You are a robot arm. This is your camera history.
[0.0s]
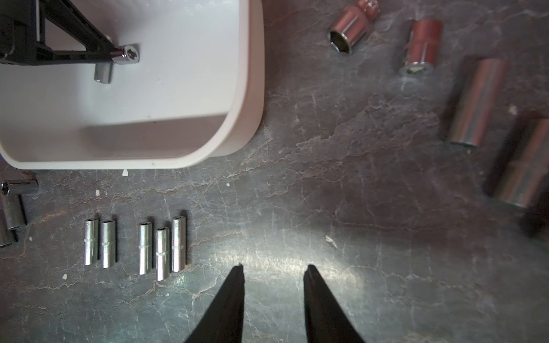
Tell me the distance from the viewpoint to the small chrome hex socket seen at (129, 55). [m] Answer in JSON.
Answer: {"value_m": 0.199}
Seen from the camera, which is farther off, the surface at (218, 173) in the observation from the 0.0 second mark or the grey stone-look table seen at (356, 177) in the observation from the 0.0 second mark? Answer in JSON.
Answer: {"value": "surface at (218, 173) in the observation from the 0.0 second mark"}
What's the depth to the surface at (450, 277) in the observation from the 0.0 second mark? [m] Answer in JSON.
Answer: {"value_m": 0.131}
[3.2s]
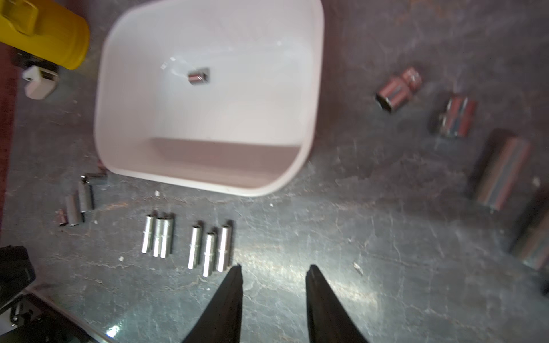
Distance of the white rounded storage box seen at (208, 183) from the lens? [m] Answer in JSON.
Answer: {"value_m": 0.159}
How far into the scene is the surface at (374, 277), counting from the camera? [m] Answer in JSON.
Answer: {"value_m": 0.172}
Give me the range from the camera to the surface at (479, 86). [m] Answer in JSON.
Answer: {"value_m": 0.151}
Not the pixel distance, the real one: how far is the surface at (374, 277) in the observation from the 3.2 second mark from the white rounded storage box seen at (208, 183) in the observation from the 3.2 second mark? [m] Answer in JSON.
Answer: {"value_m": 0.164}
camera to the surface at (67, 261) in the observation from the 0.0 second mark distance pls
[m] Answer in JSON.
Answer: {"value_m": 0.240}
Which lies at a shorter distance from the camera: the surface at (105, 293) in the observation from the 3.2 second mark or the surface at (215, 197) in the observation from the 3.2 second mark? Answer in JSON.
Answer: {"value": "surface at (215, 197) in the observation from the 3.2 second mark"}
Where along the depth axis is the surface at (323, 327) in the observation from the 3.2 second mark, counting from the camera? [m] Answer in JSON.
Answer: {"value_m": 0.065}
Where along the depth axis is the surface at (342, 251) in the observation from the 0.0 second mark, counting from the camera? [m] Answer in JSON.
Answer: {"value_m": 0.150}
